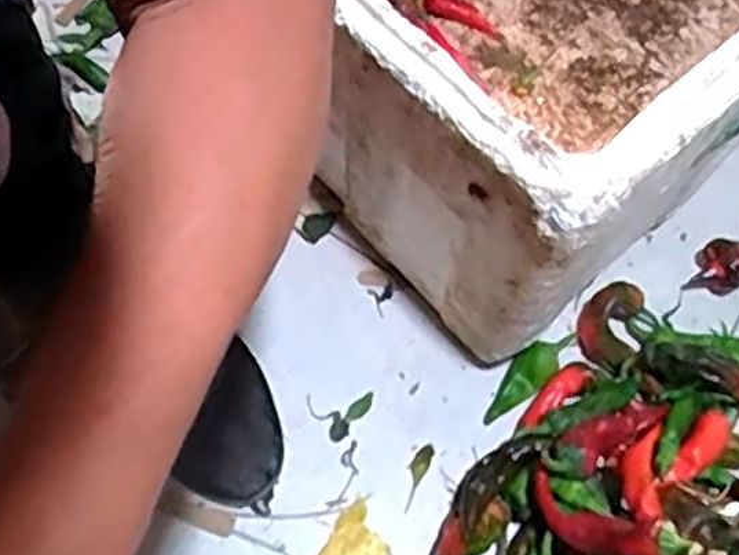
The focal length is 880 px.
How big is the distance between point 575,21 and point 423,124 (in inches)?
14.16

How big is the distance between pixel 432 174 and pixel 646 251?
0.279 metres

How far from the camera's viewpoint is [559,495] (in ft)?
1.920

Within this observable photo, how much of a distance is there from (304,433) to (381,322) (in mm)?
97

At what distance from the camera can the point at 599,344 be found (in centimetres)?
65.6

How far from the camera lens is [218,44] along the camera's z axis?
277mm

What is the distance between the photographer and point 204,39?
0.279 meters

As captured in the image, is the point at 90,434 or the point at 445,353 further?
the point at 445,353

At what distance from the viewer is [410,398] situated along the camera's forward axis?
2.127 ft

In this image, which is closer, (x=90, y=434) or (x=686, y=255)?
(x=90, y=434)

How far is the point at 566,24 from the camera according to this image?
2.509ft

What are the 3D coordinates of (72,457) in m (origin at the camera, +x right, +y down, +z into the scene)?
(-0.066, 0.039, 0.207)

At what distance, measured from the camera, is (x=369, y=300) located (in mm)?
674

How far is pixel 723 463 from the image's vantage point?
0.635 m

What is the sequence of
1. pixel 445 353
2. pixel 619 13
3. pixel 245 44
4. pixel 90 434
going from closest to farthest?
pixel 90 434 → pixel 245 44 → pixel 445 353 → pixel 619 13

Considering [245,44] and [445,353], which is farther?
[445,353]

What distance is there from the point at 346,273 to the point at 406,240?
81mm

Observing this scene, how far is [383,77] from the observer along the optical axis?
483mm

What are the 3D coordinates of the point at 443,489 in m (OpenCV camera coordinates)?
(0.052, 0.142, 0.628)

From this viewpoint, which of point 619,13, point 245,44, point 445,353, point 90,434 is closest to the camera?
point 90,434

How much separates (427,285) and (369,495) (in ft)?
0.478

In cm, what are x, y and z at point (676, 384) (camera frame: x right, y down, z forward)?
(22.0, 7.4, 63.9)

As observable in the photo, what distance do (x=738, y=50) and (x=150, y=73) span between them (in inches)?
14.10
